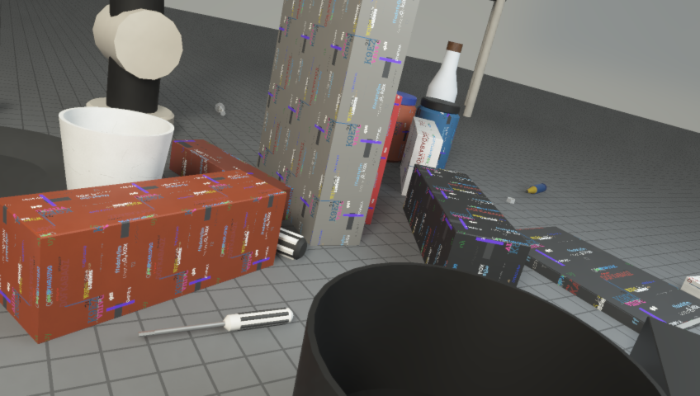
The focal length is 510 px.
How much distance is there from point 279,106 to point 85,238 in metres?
0.34

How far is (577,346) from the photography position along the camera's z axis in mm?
288

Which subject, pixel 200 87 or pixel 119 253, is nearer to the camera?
pixel 119 253

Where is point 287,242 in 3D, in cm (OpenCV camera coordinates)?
(-5.9, 4.2, 48.3)

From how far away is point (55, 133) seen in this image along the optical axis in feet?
2.25

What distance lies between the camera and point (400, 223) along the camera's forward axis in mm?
652

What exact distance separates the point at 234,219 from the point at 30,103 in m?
0.58

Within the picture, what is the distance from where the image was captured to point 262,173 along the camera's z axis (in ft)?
1.94

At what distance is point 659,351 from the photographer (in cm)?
37.1

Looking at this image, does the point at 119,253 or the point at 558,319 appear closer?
the point at 558,319

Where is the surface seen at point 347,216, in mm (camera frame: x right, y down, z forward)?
(-3, 19, 534)

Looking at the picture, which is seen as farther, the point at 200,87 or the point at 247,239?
the point at 200,87

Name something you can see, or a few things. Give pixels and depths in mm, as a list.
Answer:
- box [462, 226]: 486 mm
- screwdriver [236, 322]: 361 mm

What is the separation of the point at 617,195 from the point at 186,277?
1.02 metres

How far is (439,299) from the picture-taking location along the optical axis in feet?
1.05

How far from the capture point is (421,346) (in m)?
0.33

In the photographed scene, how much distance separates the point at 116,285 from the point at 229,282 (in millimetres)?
103

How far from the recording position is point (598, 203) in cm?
100.1
